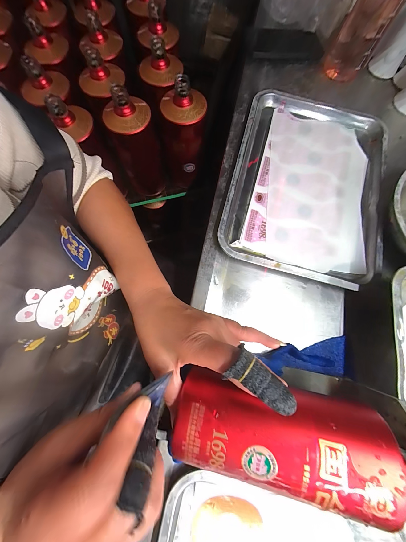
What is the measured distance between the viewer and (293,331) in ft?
1.00

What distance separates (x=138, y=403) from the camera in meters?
0.14

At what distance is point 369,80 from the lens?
0.46m

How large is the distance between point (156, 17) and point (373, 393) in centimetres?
69.0

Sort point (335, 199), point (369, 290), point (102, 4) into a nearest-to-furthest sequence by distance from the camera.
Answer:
1. point (369, 290)
2. point (335, 199)
3. point (102, 4)

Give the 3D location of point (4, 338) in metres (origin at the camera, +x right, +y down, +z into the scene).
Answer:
(-0.140, 0.047, 0.143)

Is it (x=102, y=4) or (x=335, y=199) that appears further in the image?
(x=102, y=4)

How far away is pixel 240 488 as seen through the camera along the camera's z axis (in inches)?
9.40

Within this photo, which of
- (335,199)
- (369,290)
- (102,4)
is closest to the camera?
(369,290)

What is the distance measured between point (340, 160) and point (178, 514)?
1.925 feet

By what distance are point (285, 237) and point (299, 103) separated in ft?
0.93

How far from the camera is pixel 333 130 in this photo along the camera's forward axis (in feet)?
1.30

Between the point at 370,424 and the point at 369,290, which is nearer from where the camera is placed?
the point at 370,424

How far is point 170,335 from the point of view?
0.601 ft

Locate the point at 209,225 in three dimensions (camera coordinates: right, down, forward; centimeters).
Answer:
(1.1, -7.5, 33.1)

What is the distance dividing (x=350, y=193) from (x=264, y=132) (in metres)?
0.19

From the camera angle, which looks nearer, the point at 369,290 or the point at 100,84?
the point at 369,290

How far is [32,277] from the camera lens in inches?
6.03

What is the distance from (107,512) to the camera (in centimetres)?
10.4

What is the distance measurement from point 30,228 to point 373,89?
0.72 meters

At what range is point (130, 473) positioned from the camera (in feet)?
0.38

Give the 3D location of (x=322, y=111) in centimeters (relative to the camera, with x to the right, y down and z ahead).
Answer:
(23.5, -31.3, 39.9)

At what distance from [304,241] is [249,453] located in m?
0.29
